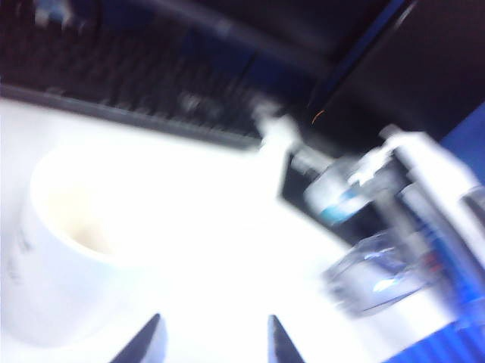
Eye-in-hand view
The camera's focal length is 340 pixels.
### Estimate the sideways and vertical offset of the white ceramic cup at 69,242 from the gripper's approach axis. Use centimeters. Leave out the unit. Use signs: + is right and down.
-7.5, 2.4

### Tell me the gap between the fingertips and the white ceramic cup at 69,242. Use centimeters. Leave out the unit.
10.1

